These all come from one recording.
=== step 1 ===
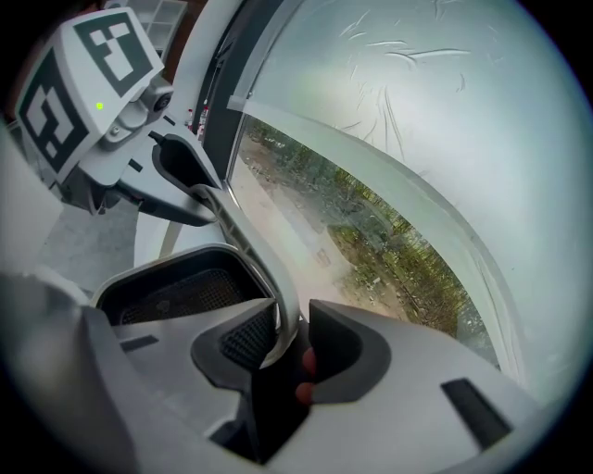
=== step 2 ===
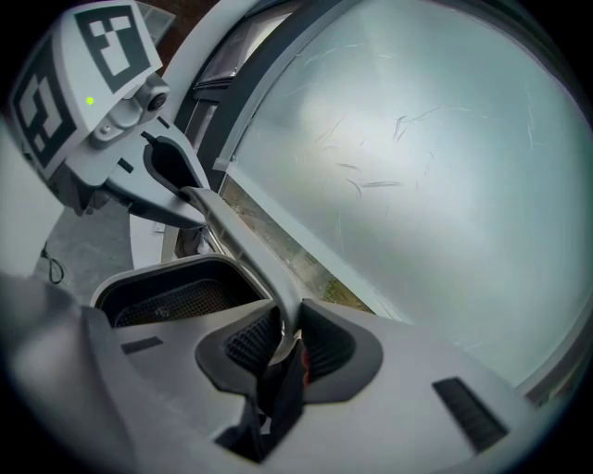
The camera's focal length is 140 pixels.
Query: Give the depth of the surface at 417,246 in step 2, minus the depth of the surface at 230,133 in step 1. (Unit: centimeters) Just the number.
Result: -20.9
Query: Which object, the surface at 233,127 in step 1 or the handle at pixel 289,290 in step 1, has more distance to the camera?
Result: surface at 233,127 in step 1
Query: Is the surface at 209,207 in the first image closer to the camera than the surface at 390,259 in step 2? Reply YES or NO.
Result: YES.
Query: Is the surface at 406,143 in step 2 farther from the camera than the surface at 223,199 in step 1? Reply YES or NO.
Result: YES.
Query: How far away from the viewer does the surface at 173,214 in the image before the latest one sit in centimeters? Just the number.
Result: 9.4
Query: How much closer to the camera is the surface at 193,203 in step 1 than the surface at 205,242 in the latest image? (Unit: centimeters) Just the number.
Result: 39.5
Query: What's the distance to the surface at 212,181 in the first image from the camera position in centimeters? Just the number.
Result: 13.5
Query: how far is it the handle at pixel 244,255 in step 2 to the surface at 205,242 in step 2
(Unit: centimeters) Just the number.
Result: 51.8
